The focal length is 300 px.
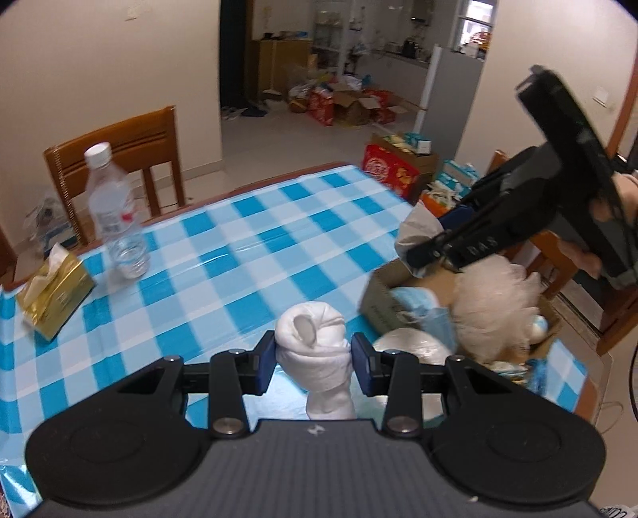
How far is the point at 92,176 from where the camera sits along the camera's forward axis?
27.6cm

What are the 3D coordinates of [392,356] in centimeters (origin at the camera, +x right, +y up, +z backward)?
(2.8, -3.3, -10.3)

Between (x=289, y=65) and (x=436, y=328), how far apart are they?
366.8 cm

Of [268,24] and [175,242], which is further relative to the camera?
[268,24]

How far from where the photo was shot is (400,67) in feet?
11.347

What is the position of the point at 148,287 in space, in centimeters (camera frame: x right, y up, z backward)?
(-25.5, -3.1, -39.8)

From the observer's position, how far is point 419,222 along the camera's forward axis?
0.230m

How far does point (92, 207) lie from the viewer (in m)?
0.295

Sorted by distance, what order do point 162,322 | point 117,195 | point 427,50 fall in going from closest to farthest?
point 117,195 < point 162,322 < point 427,50

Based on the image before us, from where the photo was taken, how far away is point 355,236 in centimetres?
52.6

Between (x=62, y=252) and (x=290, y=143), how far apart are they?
7.690 feet

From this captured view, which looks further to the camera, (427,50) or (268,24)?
(427,50)

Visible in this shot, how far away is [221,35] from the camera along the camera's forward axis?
101.73 inches

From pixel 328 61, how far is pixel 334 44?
271mm

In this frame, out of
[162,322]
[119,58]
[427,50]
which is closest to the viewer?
[162,322]

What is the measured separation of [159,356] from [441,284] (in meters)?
0.428

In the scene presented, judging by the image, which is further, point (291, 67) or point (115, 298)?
point (291, 67)

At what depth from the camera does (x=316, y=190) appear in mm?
613

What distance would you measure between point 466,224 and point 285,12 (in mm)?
4053

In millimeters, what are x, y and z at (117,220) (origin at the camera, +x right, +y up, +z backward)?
(-258, 60, -320)

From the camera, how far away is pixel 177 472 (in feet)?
0.131

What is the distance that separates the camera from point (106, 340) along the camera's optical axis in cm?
32.7

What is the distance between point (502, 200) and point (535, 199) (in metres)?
0.034
